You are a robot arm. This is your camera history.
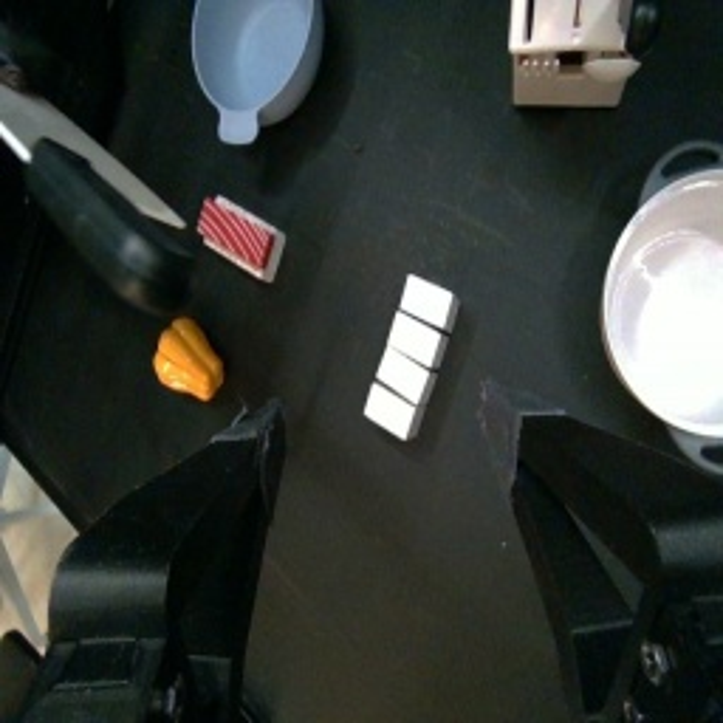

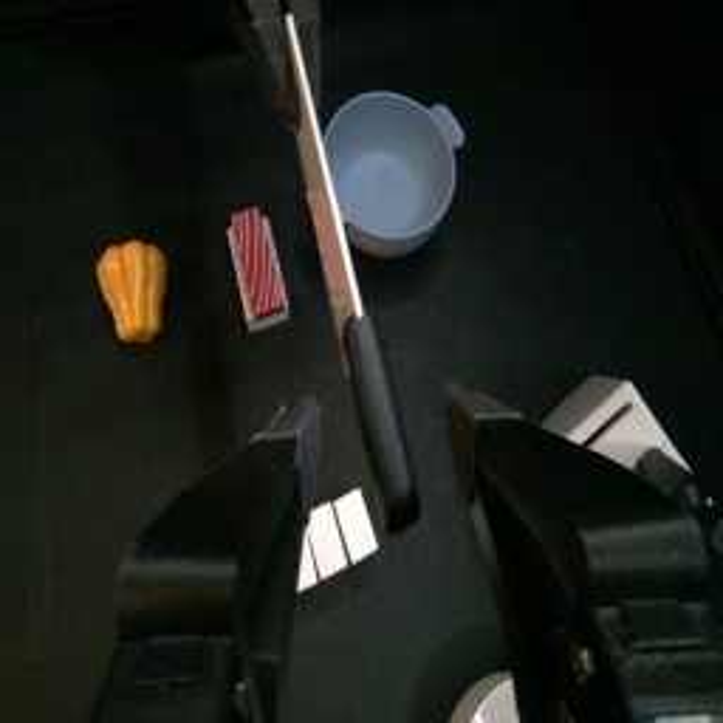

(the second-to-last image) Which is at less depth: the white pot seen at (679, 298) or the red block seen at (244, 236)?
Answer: the white pot
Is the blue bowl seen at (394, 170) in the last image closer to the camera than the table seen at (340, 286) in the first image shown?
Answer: nope
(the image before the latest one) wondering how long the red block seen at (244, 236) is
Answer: 9.6 cm
